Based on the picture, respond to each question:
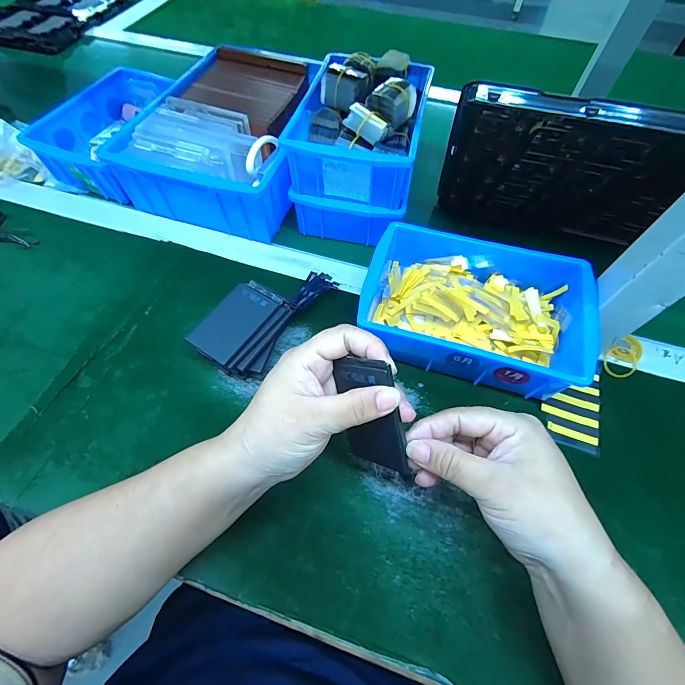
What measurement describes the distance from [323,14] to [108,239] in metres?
0.761

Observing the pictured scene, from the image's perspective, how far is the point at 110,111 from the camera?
525mm

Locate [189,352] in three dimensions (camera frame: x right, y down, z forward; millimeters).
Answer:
(-155, 10, 354)

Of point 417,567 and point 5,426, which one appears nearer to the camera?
point 417,567

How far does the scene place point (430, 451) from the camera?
21.5 cm

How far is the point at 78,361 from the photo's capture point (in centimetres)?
34.6

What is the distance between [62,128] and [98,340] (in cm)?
33.6

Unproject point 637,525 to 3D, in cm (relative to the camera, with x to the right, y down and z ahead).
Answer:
(23.8, 14.8, 28.2)

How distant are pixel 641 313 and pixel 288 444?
31.3 centimetres

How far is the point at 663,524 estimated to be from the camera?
283 millimetres

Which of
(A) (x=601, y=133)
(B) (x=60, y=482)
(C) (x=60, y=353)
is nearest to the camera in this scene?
(A) (x=601, y=133)

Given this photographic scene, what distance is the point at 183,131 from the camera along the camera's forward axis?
425 mm

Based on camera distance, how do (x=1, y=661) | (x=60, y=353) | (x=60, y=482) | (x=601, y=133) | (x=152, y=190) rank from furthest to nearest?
(x=152, y=190)
(x=60, y=353)
(x=60, y=482)
(x=601, y=133)
(x=1, y=661)

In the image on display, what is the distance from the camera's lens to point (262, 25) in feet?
2.501

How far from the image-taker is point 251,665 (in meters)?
0.233

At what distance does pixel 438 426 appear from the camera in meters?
0.222

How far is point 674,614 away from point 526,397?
0.590 ft

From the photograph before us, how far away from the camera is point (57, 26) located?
721 millimetres

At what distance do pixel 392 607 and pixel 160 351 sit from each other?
12.04 inches

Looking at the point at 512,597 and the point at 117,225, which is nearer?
the point at 512,597

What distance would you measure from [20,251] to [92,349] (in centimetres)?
19.5

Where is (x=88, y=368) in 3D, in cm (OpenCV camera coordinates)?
(-24.9, 2.5, 34.3)

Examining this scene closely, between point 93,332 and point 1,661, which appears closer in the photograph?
point 1,661
